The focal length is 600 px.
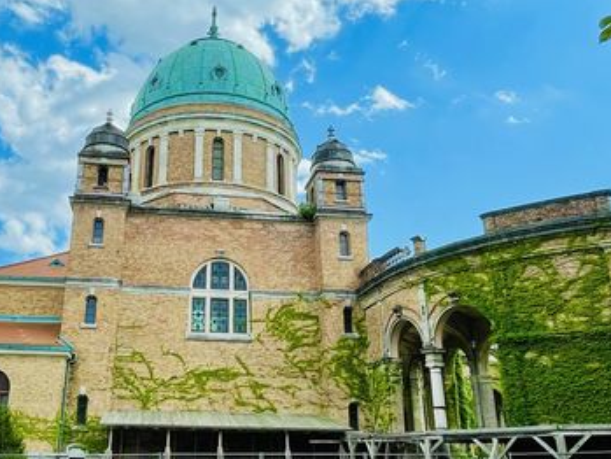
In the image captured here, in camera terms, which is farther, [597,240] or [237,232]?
[237,232]

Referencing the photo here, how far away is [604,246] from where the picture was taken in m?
19.4

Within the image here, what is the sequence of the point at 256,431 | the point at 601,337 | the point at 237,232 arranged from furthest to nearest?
the point at 237,232
the point at 256,431
the point at 601,337

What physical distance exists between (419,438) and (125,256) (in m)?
13.4

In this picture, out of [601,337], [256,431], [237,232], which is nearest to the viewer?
[601,337]

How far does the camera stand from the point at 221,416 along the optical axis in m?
22.8

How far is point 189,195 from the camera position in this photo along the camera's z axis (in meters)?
29.9

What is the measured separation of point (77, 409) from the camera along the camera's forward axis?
21.6 meters

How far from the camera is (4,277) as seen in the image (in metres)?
25.9

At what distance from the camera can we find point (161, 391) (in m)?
23.4

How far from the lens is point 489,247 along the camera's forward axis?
21.2 meters

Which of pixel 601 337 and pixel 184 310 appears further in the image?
pixel 184 310

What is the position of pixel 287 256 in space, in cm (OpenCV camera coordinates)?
(-88, 121, 2720)

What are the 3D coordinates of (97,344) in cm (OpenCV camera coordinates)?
(-817, 449, 2279)

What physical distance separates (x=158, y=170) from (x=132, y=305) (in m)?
9.11

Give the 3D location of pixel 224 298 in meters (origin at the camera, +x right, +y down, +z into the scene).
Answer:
(-3.54, 2.97, 25.84)

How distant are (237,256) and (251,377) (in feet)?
17.1

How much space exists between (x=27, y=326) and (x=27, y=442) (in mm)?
5433

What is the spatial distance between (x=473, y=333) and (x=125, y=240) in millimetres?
15252

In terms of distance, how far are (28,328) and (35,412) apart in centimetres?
428

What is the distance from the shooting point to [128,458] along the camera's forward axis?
847 inches

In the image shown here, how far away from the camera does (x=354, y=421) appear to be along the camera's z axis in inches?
976

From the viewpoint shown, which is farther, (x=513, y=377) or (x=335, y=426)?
(x=335, y=426)
